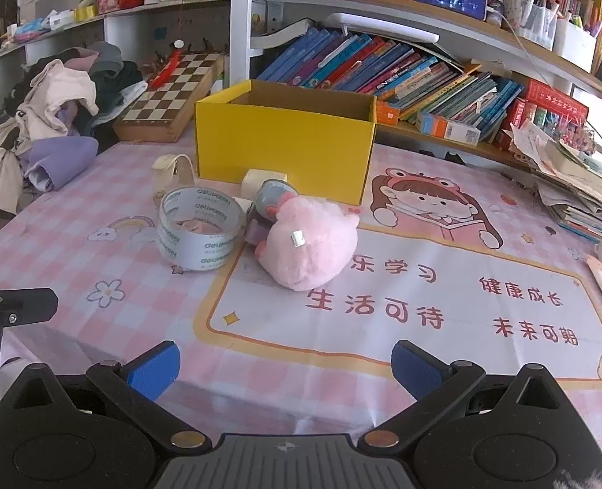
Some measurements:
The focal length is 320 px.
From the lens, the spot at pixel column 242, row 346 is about 249 millimeters away.
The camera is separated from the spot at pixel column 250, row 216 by 341 millimeters.
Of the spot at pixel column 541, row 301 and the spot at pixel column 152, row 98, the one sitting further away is the spot at pixel column 152, row 98.
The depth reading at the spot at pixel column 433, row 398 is 68 millimeters.
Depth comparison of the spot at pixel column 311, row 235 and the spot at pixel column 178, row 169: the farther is the spot at pixel column 178, row 169.
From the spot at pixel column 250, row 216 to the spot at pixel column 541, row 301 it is 366 millimeters.
